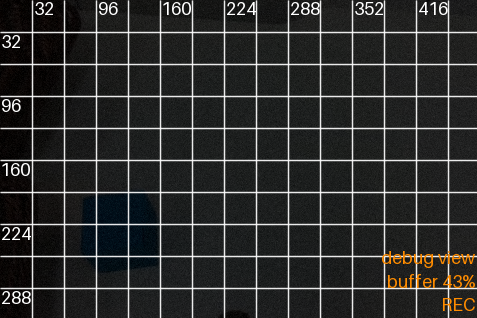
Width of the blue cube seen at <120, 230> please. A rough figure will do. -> 7 cm
